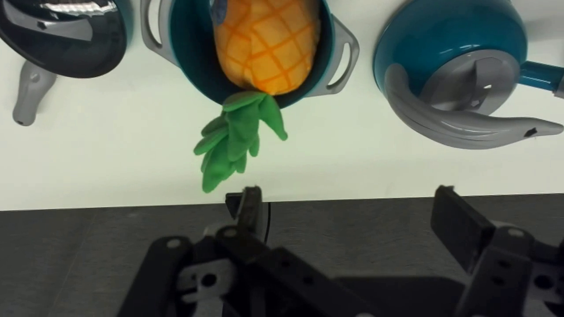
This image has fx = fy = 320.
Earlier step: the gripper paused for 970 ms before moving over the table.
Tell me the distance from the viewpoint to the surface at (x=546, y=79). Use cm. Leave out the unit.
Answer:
26.1
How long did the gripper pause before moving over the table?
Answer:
The gripper paused for 970 ms.
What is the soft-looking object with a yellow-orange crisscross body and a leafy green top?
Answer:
A toy pineapple
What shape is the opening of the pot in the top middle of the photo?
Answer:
The pot's opening is round.
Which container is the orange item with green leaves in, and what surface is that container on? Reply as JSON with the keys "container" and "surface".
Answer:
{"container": "teal pot with grey handles", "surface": "white tabletop"}
